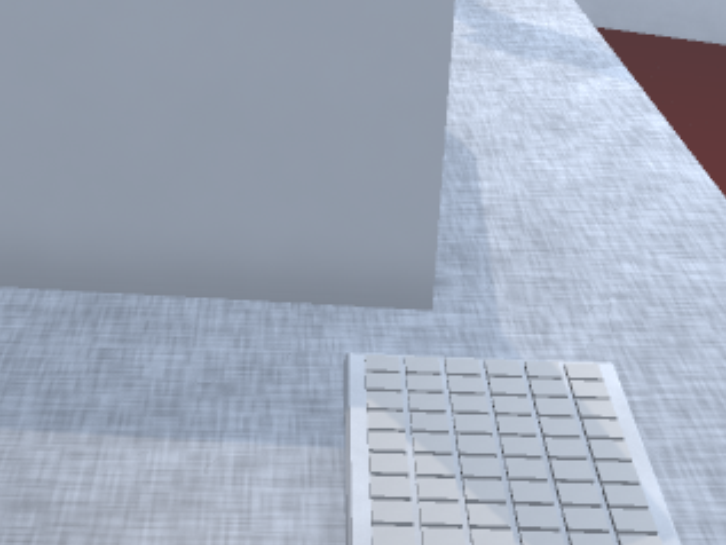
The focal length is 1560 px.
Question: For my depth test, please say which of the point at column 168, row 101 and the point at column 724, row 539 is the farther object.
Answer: the point at column 168, row 101

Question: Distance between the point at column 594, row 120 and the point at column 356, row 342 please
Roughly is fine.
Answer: about 45 cm

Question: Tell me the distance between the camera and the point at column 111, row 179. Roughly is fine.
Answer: about 81 cm

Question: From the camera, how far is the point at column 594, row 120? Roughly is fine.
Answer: about 118 cm

